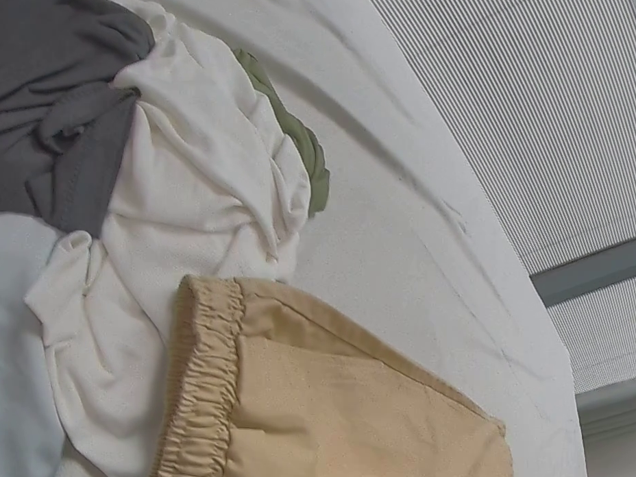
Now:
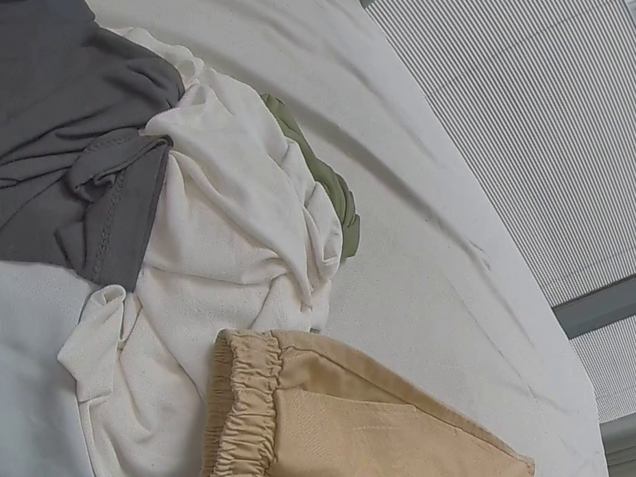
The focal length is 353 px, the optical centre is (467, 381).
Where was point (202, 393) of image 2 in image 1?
[165, 339]
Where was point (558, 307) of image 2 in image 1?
[536, 275]
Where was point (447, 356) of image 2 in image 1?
[418, 315]
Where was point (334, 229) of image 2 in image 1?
[302, 182]
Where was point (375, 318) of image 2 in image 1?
[344, 273]
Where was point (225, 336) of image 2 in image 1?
[187, 281]
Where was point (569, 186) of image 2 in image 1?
[551, 154]
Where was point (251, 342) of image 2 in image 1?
[213, 286]
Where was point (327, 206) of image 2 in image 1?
[295, 159]
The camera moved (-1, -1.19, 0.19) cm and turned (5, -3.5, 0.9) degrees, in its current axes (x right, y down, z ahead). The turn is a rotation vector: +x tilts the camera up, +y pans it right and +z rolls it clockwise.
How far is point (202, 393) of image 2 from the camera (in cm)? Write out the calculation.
Same point in image 1: (165, 339)
Lens distortion: too large to triangulate
Depth by eye: about 14.8 cm
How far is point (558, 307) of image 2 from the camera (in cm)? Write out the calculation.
Same point in image 1: (536, 275)
Lens distortion: small
With the camera's turn undone = (536, 275) rotated by (-5, 3.5, -0.9) degrees = (555, 305)
Disparity in x = 555 - 558 = -3 px, too small to triangulate
Depth by eye: about 151.2 cm
